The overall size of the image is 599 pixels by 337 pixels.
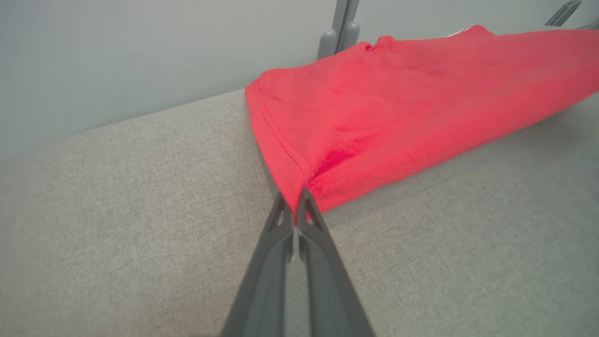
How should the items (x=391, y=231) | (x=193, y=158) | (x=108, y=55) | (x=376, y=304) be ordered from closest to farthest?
1. (x=376, y=304)
2. (x=391, y=231)
3. (x=193, y=158)
4. (x=108, y=55)

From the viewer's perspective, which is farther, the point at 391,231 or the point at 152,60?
the point at 152,60

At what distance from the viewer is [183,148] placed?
21.2 cm

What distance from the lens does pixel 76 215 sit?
17.8 cm

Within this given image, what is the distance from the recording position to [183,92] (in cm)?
48.2

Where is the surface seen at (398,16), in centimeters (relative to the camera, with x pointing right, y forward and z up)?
(25.4, 56.7, 41.4)

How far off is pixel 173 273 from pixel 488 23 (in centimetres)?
106.2

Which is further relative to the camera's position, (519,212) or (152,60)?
(152,60)

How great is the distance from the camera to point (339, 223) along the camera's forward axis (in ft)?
0.591

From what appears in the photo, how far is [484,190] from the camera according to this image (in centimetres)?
20.2

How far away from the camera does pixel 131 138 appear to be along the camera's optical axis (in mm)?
221

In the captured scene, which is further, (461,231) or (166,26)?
(166,26)

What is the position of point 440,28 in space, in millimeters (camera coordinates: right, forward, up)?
(415, 652, 443)

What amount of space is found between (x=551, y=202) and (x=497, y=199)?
6.1 cm

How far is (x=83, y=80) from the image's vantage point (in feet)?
1.225

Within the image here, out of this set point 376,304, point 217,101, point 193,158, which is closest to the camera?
point 376,304

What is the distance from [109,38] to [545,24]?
1400 mm

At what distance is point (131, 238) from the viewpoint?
16.9 cm

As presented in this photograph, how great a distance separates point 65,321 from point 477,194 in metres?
0.329

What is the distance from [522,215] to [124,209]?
1.110ft

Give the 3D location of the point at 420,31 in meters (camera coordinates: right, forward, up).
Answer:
(0.346, 0.635, 0.419)

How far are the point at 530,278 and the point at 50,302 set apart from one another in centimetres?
35.5

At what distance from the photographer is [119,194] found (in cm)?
18.7
